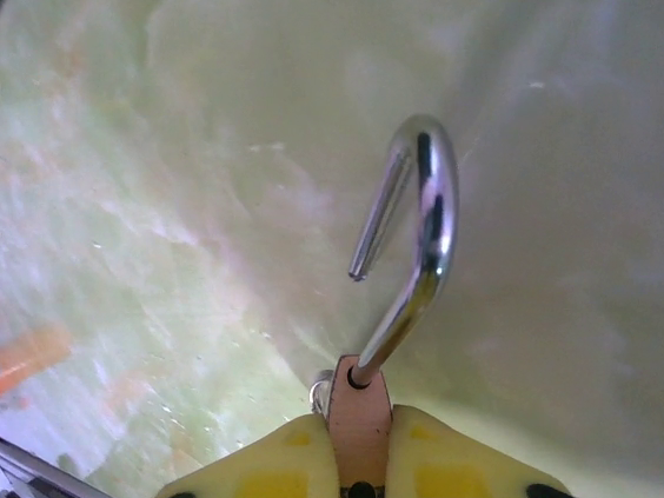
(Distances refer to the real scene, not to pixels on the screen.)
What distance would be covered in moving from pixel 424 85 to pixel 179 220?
84 mm

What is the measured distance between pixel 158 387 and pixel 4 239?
0.381ft

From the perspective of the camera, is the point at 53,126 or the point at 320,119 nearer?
the point at 320,119

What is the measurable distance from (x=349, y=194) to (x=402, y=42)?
0.030m

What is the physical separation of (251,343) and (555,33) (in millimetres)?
109

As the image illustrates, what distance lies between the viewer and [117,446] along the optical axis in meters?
0.268

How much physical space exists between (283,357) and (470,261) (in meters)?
0.067

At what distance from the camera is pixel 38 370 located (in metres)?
0.304

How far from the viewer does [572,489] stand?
0.197 ft

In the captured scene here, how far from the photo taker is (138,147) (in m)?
0.129

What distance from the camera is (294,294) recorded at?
11.5 centimetres

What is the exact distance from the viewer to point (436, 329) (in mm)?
92

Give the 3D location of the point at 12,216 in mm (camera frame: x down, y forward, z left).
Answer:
(-15, 211, 144)

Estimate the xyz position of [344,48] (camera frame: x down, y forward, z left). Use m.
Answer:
(-0.035, 0.079, -0.002)

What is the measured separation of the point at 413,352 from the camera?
0.098 meters

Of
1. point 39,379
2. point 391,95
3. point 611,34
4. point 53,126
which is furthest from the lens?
point 39,379

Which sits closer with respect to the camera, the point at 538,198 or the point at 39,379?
the point at 538,198

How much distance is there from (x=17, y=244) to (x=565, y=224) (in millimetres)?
242

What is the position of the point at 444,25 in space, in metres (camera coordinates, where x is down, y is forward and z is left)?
(-0.033, 0.068, -0.017)

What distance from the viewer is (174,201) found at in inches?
5.10

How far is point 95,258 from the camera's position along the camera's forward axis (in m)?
0.176

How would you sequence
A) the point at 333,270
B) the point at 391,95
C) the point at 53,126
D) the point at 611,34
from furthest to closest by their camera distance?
1. the point at 53,126
2. the point at 333,270
3. the point at 391,95
4. the point at 611,34

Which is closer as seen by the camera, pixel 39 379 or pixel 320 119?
pixel 320 119
